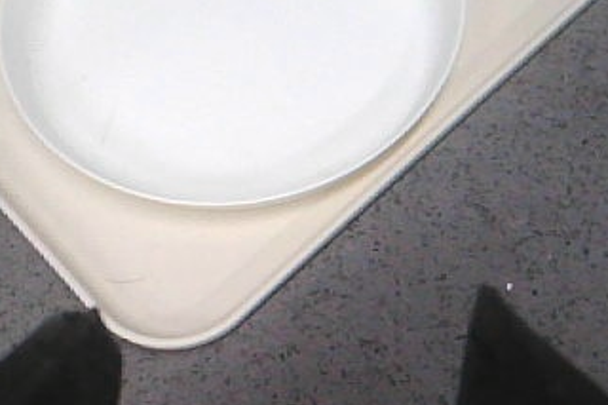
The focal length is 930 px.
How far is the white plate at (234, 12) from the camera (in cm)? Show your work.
True size ≈ 18.3 cm
Edge pixels: (0, 19), (462, 19)
Size in the image = 462 - 0 = 462 px
Depth = focal length · true size / size in the image = 930 · 18.3 / 462 = 36.8 cm
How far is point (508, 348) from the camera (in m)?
0.104
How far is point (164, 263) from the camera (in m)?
0.337
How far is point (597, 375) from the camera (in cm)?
30.9
